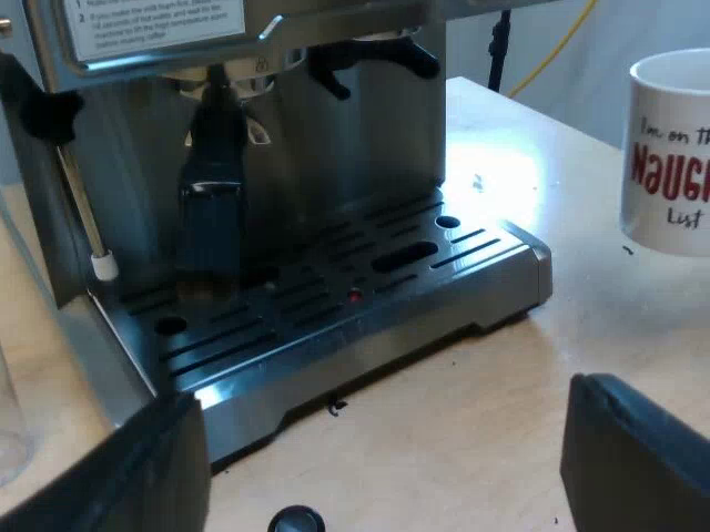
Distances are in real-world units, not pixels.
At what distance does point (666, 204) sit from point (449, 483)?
20.3 centimetres

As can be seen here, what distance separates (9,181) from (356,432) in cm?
26.5

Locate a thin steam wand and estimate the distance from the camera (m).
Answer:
[90, 223], 0.377 m

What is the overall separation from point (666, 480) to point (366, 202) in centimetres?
44.6

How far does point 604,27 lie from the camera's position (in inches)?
53.94

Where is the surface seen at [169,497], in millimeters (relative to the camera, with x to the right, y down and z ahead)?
(-29, 32, 100)

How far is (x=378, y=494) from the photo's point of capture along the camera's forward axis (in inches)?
14.96

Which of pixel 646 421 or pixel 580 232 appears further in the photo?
pixel 580 232

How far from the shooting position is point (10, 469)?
14.72 inches

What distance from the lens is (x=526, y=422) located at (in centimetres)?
42.8

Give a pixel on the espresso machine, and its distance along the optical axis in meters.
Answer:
(355,144), 0.487 meters

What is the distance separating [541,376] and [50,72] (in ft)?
1.144

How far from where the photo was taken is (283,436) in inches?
16.08

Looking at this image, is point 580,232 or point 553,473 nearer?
point 553,473

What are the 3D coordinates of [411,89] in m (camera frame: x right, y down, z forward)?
(0.034, -0.142, 0.493)

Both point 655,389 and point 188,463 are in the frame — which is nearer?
point 188,463

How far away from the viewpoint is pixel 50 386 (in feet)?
1.416

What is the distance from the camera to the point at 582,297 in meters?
0.535

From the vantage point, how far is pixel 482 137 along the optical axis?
76.1 centimetres
